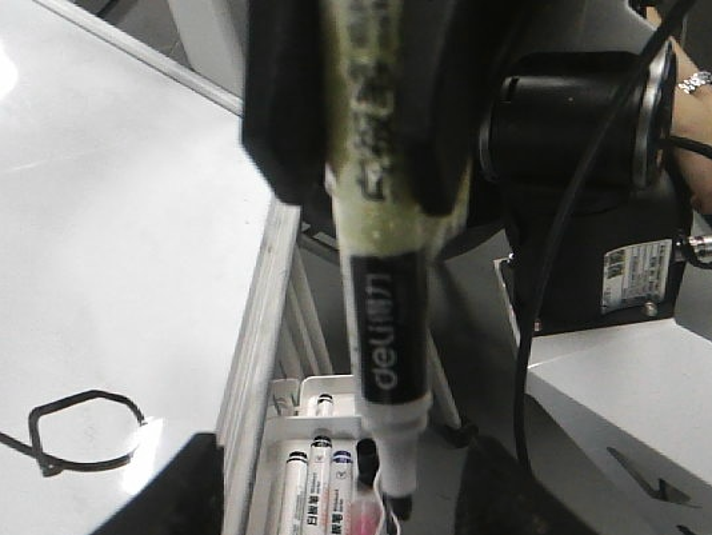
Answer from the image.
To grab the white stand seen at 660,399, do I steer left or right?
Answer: Right.
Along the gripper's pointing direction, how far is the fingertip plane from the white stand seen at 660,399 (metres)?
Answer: 0.243 metres.
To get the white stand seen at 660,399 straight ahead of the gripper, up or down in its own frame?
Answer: Down.
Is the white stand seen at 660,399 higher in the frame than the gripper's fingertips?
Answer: Yes.
